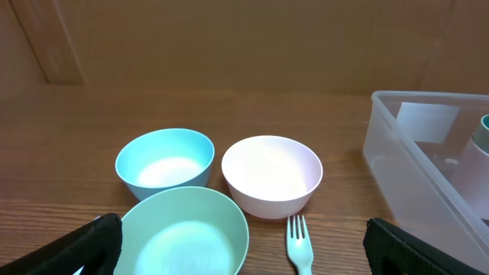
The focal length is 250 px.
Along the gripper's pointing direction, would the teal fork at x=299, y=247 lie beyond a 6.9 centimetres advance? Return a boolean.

True

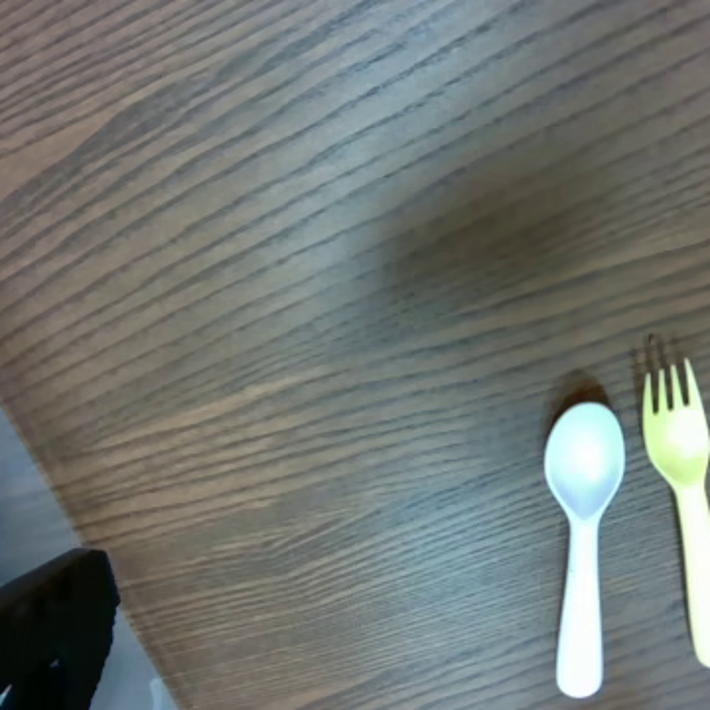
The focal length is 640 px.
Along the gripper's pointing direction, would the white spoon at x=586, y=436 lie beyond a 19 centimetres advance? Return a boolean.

False

